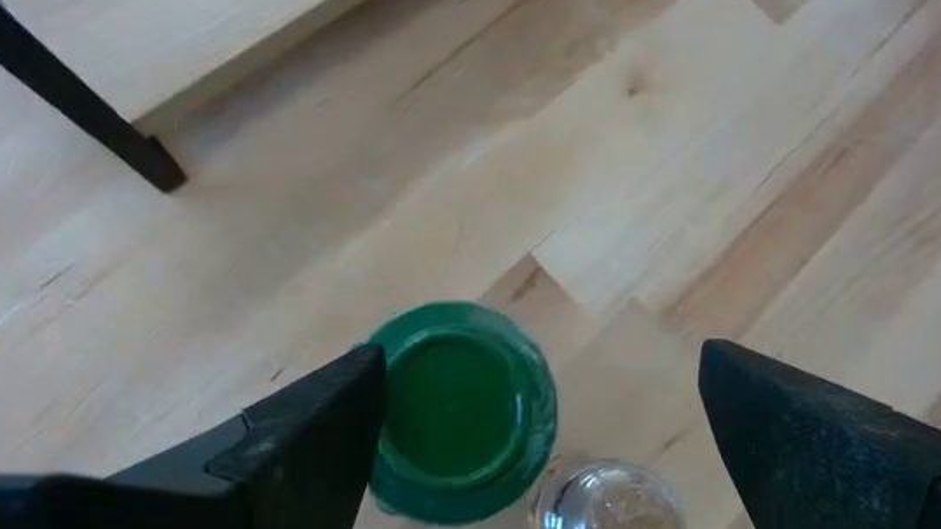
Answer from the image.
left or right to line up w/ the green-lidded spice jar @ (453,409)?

left

